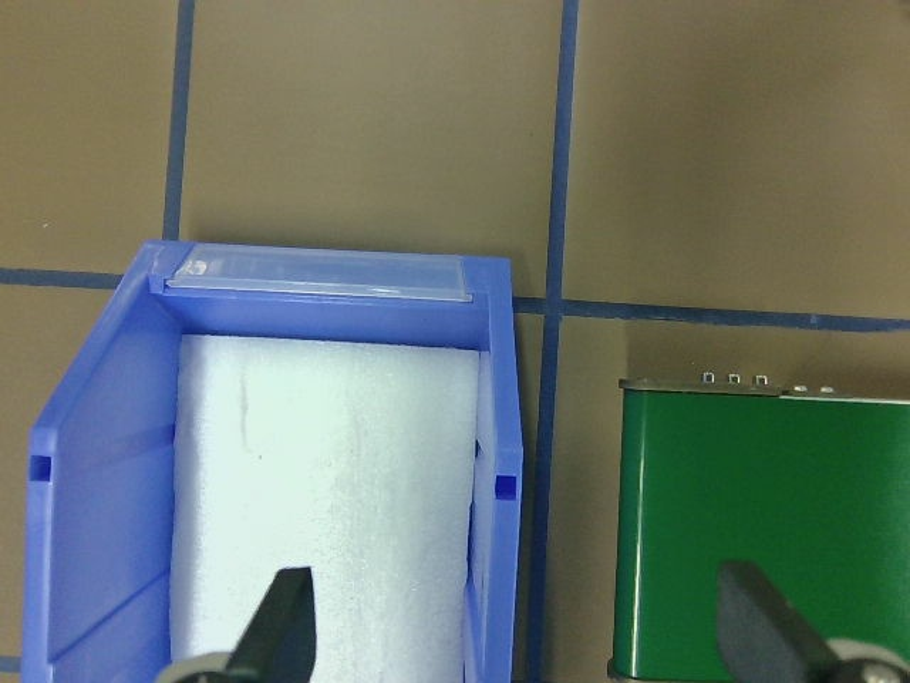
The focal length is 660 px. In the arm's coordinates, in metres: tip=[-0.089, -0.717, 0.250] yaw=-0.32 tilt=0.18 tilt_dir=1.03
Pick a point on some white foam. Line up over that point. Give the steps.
White foam: at (327, 451)
Going straight down, the gripper lands at: (470, 468)
Gap right in the picture ~ -0.081 m
Gap up in the picture ~ 0.010 m
Picture right, in the arm's axes = (cos(yaw), sin(yaw)) = (cos(-0.32), sin(-0.32)) = (0.949, -0.315)
Picture up, in the arm's axes = (-sin(yaw), cos(yaw)) = (0.315, 0.949)
Move = gap right * picture right + gap up * picture up = -0.081 * (0.949, -0.315) + 0.010 * (0.315, 0.949) = (-0.074, 0.035) m
Goal = tip + move = (-0.089, -0.717) + (-0.074, 0.035) = (-0.163, -0.682) m
Length of the move = sqrt((-0.074)**2 + 0.035**2) = 0.082 m
Lined up before moving (within 0.02 m)? 0.082 >= 0.02, so no
